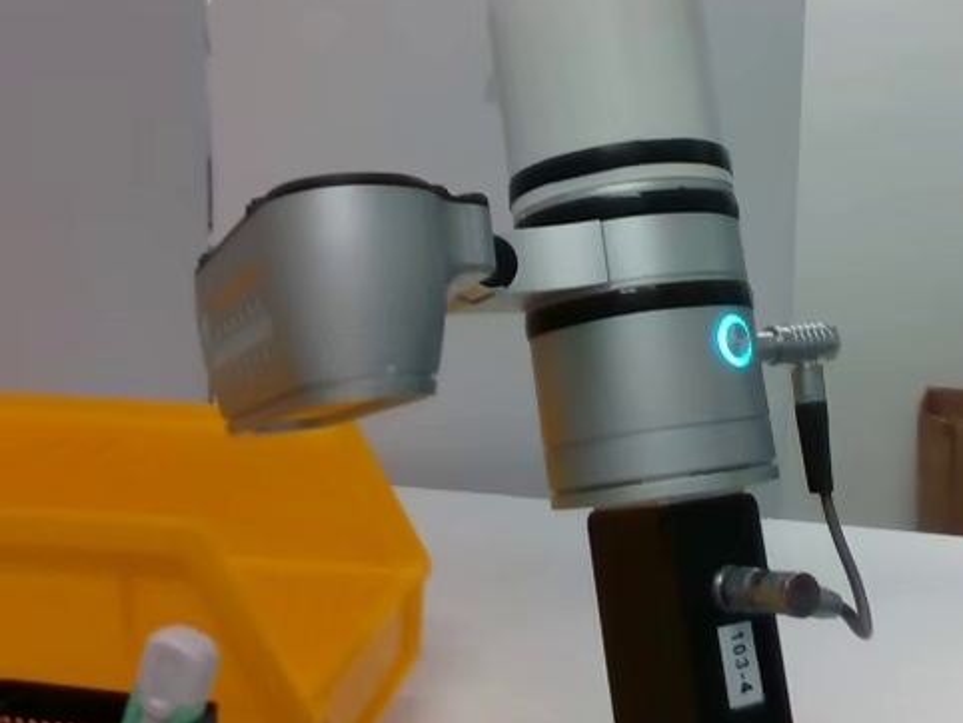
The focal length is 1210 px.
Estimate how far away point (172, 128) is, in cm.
77.8
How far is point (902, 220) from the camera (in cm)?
259.4
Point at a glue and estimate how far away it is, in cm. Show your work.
Pixel: (166, 686)
Edges: (134, 686), (207, 708)
Span in the image = √((207 − 134)² + (708 − 686)²) = 76 px
True span ≈ 1.6 cm
Depth = focal length × true span ÷ span in the image = 1210 × 1.6 ÷ 76 = 25.5 cm
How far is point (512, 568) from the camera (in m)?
0.672
